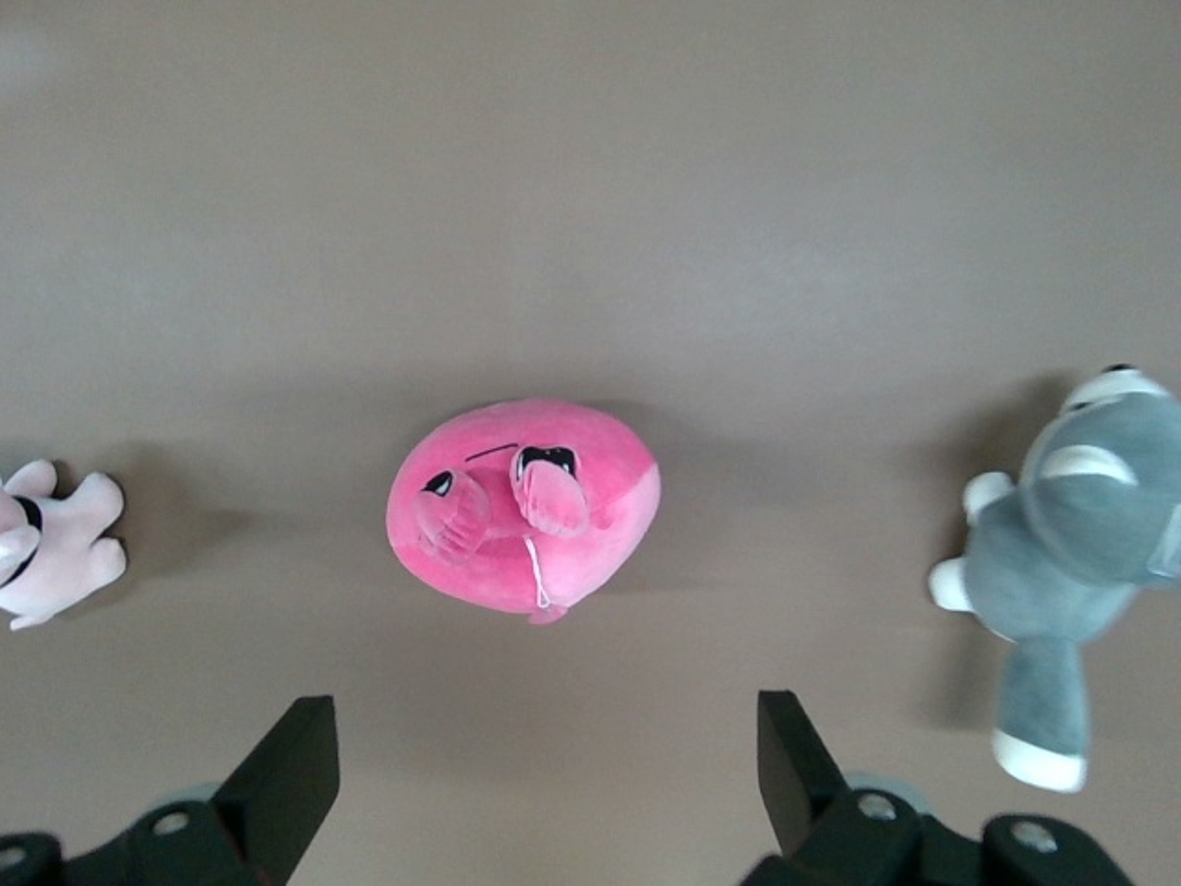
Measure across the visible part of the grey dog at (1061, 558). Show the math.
True span ≈ 22.4 cm
Edges: (1000, 687), (1147, 378)
Apparent span = √((1147 - 1000)² + (687 - 378)²) = 342 px
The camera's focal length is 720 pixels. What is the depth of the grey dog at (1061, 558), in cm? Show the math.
Distance = focal length × true span / apparent span = 720 × 22.4 / 342 = 47.2 cm
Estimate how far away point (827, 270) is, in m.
0.529
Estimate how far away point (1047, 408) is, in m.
0.531
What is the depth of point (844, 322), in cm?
53.4
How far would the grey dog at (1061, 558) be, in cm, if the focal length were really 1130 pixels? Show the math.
Distance = focal length × true span / apparent span = 1130 × 22.4 / 342 = 74.0 cm
